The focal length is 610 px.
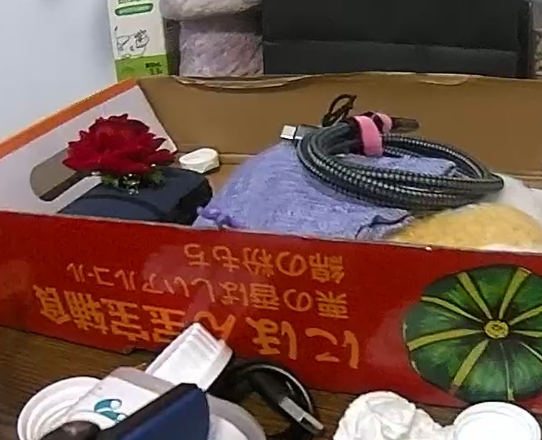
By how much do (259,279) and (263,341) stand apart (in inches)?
1.15

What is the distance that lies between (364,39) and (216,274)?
40.3 cm

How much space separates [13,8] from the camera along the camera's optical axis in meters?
0.930

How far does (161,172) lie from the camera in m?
0.355

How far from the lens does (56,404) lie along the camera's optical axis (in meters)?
0.218

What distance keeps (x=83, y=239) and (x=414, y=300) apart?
5.13 inches

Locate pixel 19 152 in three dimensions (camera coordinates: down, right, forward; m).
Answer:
(-0.042, -0.159, 0.355)

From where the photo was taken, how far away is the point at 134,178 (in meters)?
0.335

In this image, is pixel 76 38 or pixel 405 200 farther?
pixel 76 38

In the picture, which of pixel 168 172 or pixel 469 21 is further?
pixel 469 21

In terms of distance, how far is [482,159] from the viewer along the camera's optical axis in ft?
1.275

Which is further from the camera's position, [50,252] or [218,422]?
[50,252]

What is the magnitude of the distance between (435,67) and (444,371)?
392mm

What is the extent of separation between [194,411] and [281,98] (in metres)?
0.329

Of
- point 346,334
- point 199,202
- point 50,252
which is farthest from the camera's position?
point 199,202

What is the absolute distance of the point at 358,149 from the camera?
295 millimetres

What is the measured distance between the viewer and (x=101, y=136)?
0.329m

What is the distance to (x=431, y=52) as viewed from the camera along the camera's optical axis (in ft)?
1.725

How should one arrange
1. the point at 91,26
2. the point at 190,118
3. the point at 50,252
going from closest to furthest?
the point at 50,252, the point at 190,118, the point at 91,26

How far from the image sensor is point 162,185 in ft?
1.141

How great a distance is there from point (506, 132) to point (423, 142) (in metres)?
0.116

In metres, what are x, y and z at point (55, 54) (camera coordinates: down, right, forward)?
(-0.266, -0.361, 0.921)

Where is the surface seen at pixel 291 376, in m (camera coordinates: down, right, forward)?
(0.057, 0.006, 0.216)
